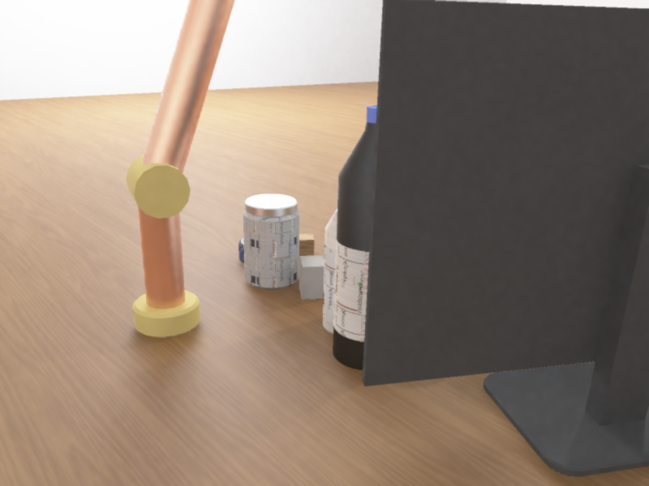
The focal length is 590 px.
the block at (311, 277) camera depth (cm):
89.0
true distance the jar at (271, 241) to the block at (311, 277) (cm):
8.3
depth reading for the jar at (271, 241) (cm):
90.0
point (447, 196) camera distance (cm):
51.3
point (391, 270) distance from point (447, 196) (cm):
8.2
